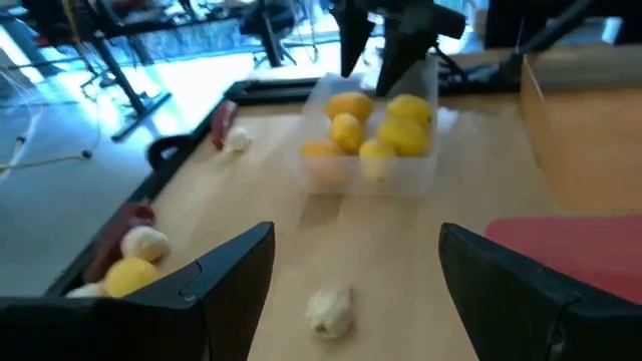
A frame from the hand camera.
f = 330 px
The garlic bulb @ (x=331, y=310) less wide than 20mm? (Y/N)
N
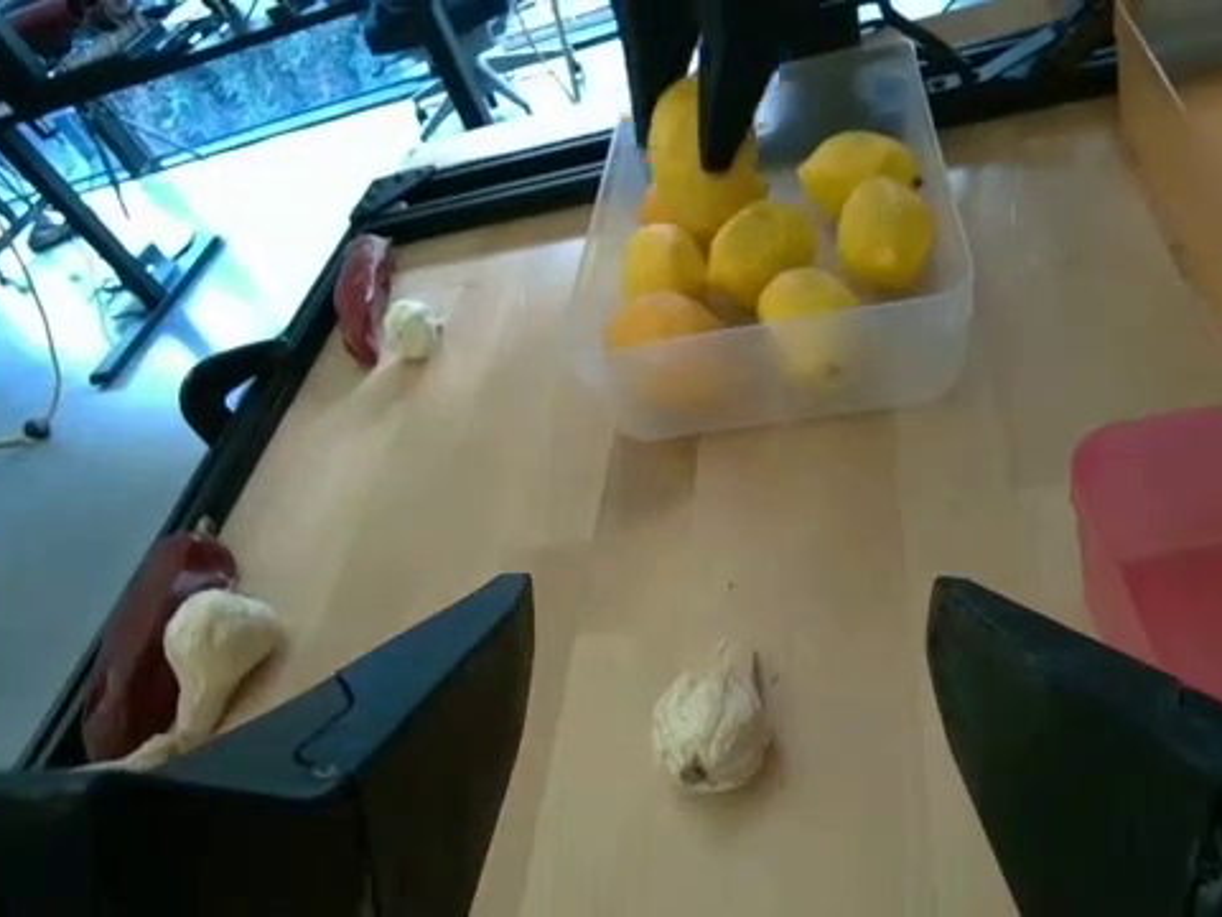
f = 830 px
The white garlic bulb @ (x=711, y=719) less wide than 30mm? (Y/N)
N
